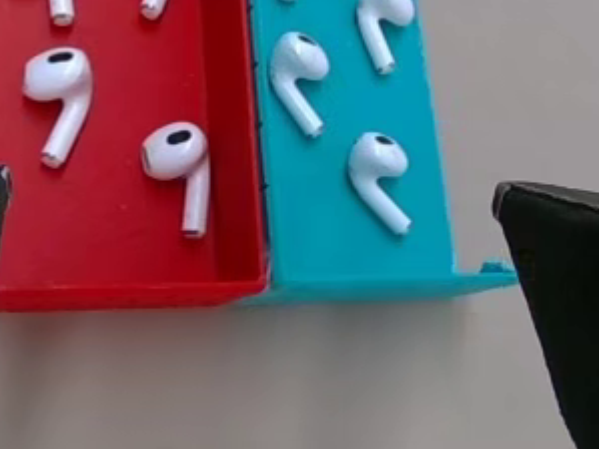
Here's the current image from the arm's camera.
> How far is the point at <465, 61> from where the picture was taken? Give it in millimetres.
271 millimetres
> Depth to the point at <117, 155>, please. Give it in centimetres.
20.9 centimetres
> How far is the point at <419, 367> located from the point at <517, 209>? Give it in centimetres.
13.9 centimetres
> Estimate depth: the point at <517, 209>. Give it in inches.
4.0 inches
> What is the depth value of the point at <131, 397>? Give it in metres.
0.199 metres
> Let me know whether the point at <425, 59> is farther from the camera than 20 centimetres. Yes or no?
Yes
